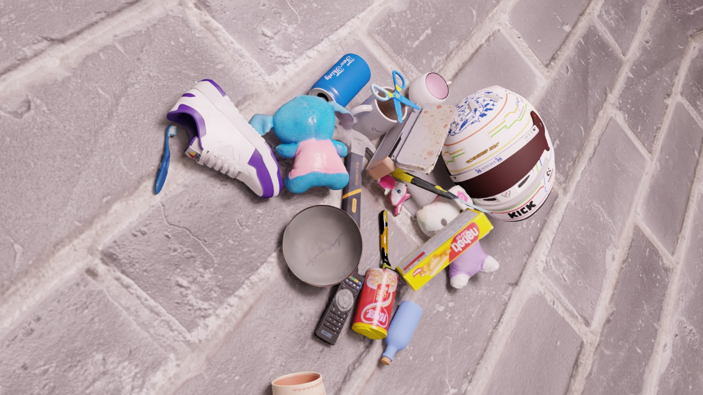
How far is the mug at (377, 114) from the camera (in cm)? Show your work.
Edges: (352, 113), (396, 113)
Actual span across the view ~ 9.5 cm
Apparent span = 396 - 352 = 44 px
Focal length ~ 500 px
Distance = focal length * actual span / apparent span = 500 * 9.5 / 44 = 108.0 cm
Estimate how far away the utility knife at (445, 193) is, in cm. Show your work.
Edges: (392, 172), (489, 211)
Actual span across the view ~ 22.2 cm
Apparent span = sqrt((489 - 392)**2 + (211 - 172)**2) = 105 px
Distance = focal length * actual span / apparent span = 500 * 22.2 / 105 = 105.7 cm
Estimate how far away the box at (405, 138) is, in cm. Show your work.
Edges: (368, 173), (455, 108)
Actual span across the view ~ 22.9 cm
Apparent span = sqrt((455 - 368)**2 + (173 - 108)**2) = 109 px
Distance = focal length * actual span / apparent span = 500 * 22.9 / 109 = 105.0 cm
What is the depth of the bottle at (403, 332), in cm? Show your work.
Edges: (414, 302), (383, 364)
Actual span across the view ~ 13.5 cm
Apparent span = sqrt((414 - 383)**2 + (364 - 302)**2) = 69 px
Distance = focal length * actual span / apparent span = 500 * 13.5 / 69 = 97.8 cm
